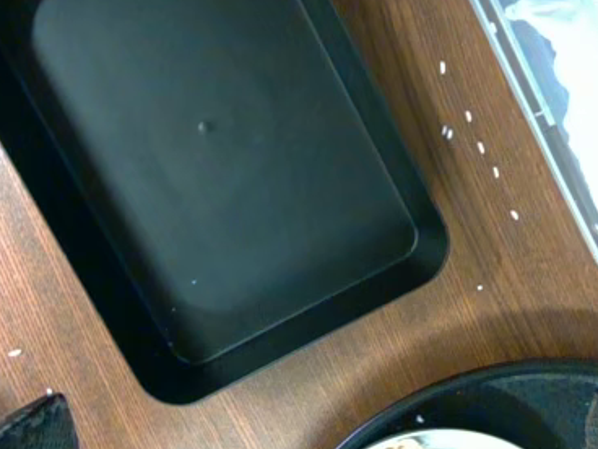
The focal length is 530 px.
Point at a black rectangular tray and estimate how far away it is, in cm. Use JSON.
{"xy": [155, 54], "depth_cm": 30.8}
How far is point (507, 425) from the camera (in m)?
0.333
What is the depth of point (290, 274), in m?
0.322
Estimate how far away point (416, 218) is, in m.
0.319
